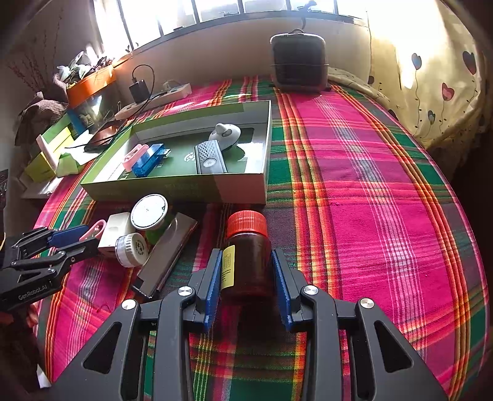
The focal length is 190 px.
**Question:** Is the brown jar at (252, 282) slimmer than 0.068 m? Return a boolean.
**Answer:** true

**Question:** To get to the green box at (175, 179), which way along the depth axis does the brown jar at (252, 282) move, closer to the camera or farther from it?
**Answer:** farther

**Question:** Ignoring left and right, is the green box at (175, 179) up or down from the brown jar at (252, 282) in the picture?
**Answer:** up

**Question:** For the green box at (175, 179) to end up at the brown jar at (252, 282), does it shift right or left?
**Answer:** right

